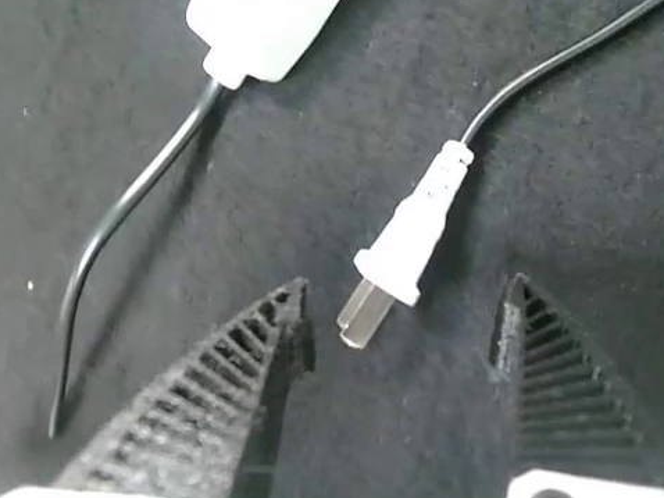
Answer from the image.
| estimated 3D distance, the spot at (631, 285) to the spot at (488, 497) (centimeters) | 6.0 |
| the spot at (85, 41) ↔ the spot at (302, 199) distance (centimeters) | 10.0 |
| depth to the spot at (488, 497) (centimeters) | 15.2 |
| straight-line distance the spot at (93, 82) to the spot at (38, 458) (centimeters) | 12.8 |
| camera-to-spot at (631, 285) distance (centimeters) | 13.7 |
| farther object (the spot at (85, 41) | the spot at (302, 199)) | spot at (85, 41) |
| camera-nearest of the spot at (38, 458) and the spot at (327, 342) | spot at (327, 342) |
